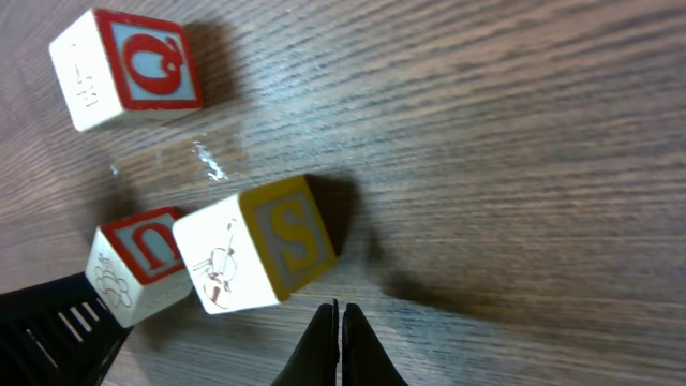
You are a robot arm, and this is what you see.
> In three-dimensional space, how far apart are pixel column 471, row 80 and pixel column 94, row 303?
6.7 inches.
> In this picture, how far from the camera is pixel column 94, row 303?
5.8 inches.
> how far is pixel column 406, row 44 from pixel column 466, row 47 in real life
0.6 inches.
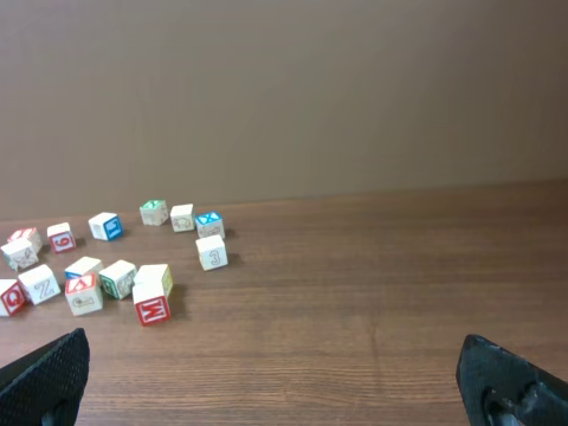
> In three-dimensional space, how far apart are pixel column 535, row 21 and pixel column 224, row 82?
17.0 inches.
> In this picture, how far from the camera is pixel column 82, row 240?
22.1 inches.
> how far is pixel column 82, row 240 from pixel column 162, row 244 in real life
5.3 inches.
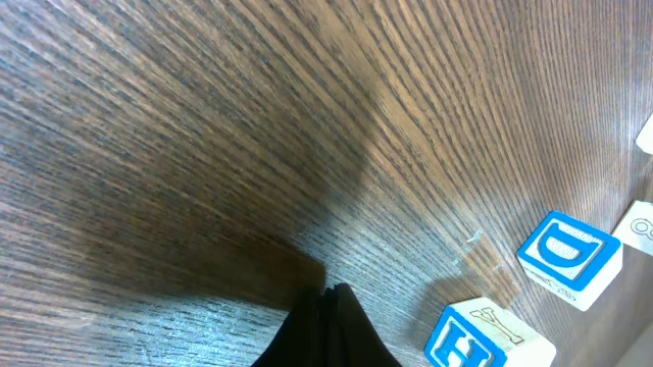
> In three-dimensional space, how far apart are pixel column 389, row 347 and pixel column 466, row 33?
4.6 inches.
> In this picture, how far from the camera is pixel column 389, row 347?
5.3 inches.
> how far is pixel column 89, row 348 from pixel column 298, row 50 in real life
3.0 inches.
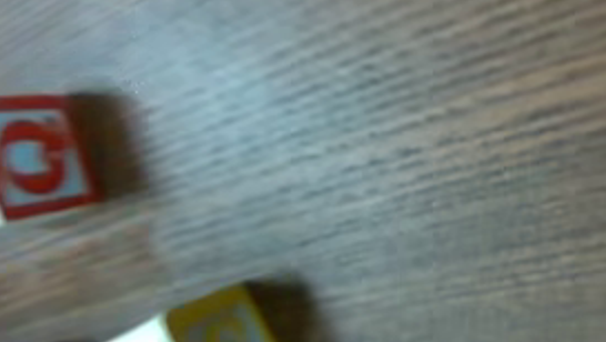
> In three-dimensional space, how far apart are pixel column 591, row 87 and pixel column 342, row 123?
2.1 inches.
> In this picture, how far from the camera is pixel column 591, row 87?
5.1 inches.
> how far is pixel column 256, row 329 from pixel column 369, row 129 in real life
2.2 inches.
